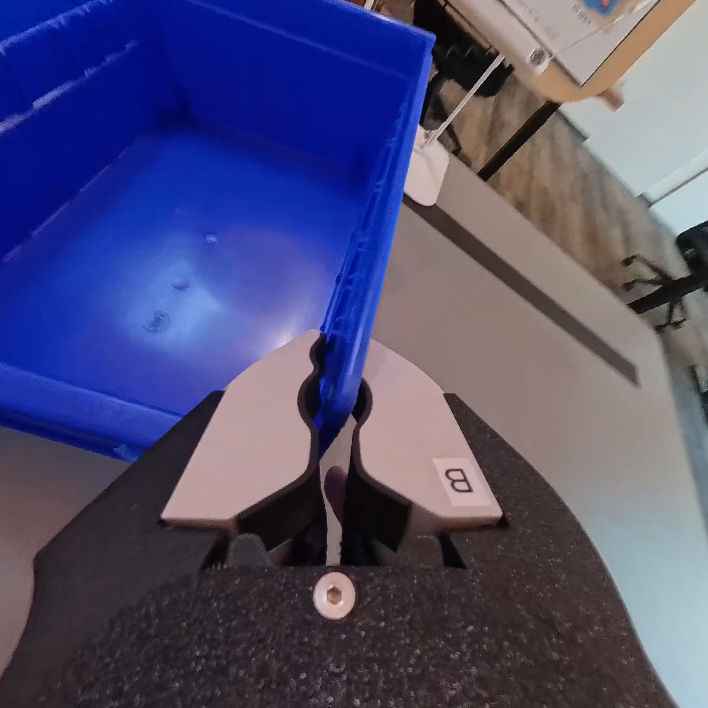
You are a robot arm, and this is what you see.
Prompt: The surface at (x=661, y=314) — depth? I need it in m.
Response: 2.883 metres.

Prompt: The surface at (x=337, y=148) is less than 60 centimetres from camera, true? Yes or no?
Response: Yes.

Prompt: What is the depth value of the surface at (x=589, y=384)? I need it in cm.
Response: 46.4 centimetres.

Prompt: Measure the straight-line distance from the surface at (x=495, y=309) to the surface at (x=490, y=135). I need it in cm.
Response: 283.2 centimetres.

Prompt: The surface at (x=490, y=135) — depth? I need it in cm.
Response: 263.0 centimetres.

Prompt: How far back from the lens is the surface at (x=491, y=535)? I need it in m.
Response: 0.063 metres.

